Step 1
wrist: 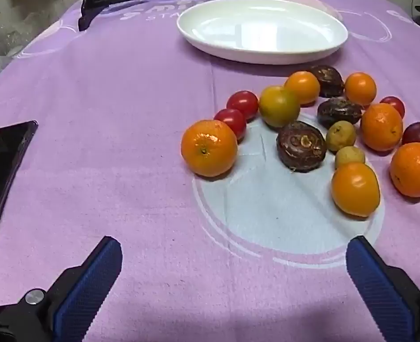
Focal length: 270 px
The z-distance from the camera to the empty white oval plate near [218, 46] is 28.8 cm.
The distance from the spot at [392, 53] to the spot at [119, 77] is 41.5 cm.
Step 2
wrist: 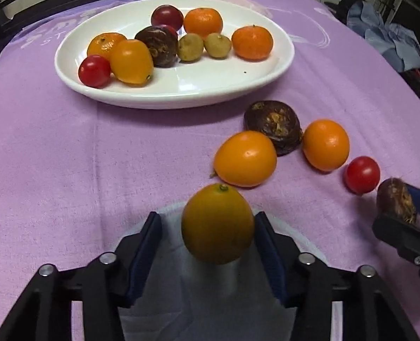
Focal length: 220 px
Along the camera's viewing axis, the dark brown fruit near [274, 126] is 14.2 cm out.
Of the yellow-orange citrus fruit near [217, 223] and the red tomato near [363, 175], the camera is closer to the yellow-orange citrus fruit.
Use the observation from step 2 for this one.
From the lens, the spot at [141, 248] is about 8.4 cm away.
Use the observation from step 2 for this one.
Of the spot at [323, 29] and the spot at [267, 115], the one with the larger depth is the spot at [323, 29].
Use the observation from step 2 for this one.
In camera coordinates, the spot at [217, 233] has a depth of 9.3 cm.
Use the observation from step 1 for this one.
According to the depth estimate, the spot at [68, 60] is 37.2 cm from the camera.
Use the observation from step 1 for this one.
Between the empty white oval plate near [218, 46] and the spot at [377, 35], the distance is 31.2 cm.
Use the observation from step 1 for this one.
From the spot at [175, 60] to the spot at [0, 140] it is 24.9 cm.
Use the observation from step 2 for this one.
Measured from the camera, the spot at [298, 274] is 7.1 cm away.
